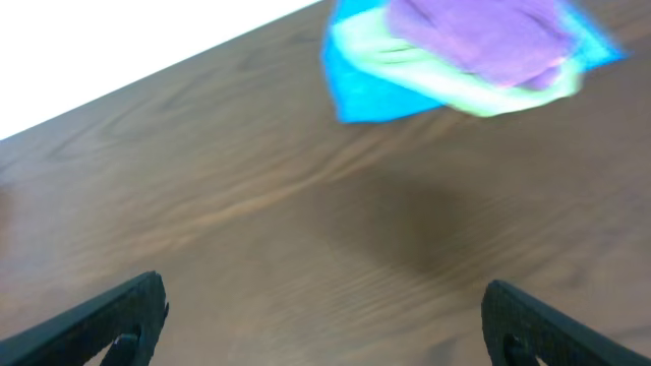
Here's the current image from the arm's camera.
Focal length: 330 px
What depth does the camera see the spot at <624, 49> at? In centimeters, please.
About 34.8 centimeters.
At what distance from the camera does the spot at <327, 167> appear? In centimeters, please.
About 36.7 centimeters.
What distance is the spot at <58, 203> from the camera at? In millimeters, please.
About 450 millimeters.
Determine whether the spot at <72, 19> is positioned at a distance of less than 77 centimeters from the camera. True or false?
True.
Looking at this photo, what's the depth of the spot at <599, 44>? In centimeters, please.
About 35.4 centimeters.
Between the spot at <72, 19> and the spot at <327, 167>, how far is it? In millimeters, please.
About 467 millimeters.
